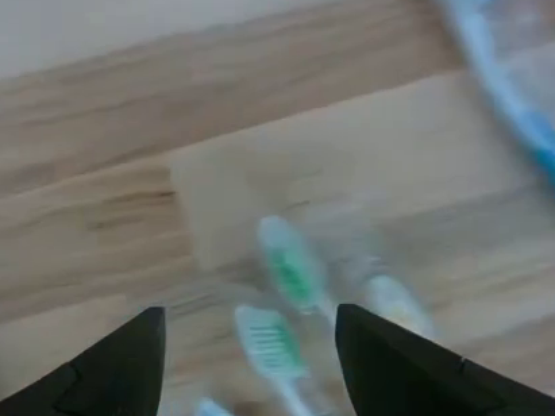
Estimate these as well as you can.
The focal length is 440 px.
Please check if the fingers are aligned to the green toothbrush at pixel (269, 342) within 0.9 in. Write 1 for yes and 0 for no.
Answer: 0
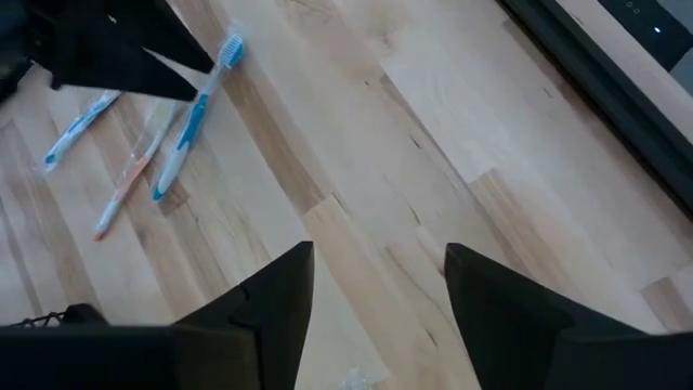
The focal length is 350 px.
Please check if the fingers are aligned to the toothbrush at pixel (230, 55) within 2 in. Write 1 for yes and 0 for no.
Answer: 0
